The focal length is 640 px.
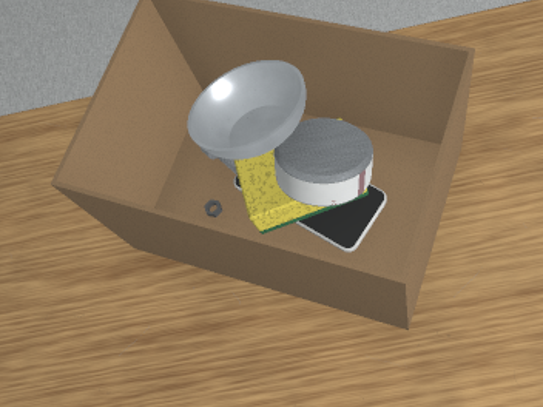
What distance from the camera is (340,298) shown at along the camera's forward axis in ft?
1.870

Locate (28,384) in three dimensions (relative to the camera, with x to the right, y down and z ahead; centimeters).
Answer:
(-24.6, 18.4, 66.1)

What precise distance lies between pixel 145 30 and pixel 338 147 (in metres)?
0.216

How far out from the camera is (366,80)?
0.600 meters

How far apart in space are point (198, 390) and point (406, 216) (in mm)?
267

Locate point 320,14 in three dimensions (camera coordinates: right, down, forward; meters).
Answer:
(0.136, -0.523, 1.802)

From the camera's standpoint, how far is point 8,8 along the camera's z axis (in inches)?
80.84

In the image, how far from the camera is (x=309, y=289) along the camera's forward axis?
578mm

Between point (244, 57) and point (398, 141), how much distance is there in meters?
0.180

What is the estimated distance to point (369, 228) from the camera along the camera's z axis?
0.644 m

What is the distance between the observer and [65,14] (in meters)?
1.996

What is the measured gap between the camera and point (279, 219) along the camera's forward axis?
0.608 m

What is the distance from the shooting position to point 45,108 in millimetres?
790

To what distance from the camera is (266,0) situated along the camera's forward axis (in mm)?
1859

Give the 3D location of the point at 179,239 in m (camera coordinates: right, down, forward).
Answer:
(-0.080, 0.032, 0.571)
